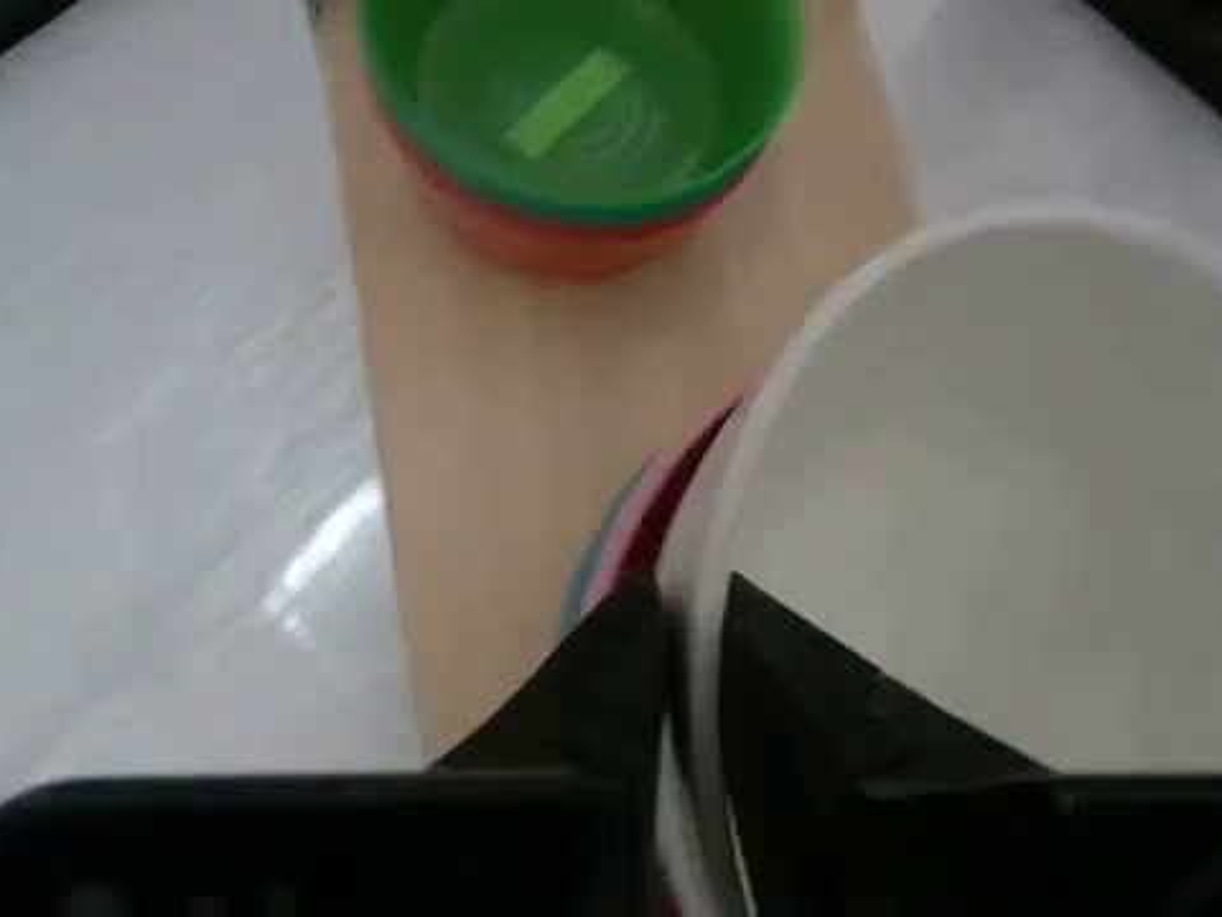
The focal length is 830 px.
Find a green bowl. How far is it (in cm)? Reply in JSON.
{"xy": [591, 105], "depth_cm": 25.0}
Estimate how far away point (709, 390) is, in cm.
26.7
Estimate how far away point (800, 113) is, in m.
0.295
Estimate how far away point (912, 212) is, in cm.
29.5
